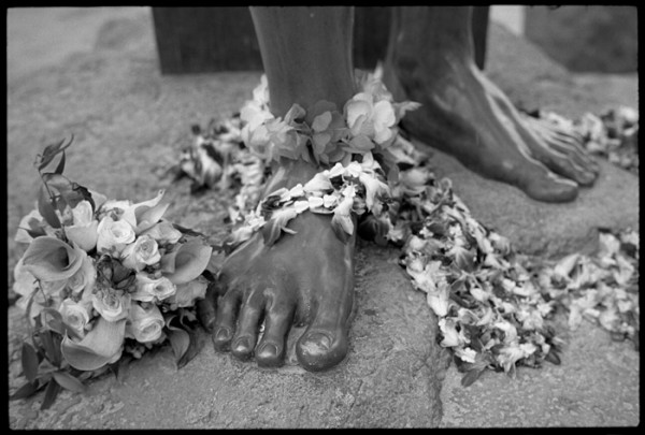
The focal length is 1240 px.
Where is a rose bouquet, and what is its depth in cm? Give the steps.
Pixel: (102, 283)
Opposite edges: (70, 141), (81, 390)
Apparent span = √((81 - 70)² + (390 - 141)²) = 249 px
True span ≈ 30.0 cm
Distance from the camera = focal length · true span / apparent span = 1240 · 30.0 / 249 = 149.4 cm
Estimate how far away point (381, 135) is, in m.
1.636
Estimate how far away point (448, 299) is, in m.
1.604
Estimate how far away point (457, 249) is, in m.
1.654
